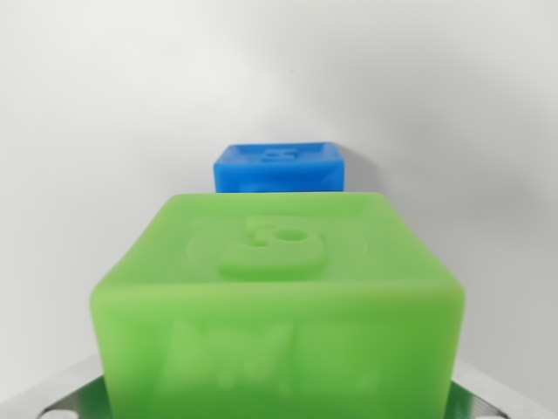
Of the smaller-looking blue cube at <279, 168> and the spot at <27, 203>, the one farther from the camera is the spot at <27, 203>.
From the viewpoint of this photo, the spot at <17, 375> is 0.27 m away.
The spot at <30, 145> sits 0.23 m from the camera.
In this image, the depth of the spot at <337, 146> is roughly 0.23 m.
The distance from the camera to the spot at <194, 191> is 0.23 m.
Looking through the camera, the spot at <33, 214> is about 0.24 m away.
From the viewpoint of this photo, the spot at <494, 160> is 0.23 m away.
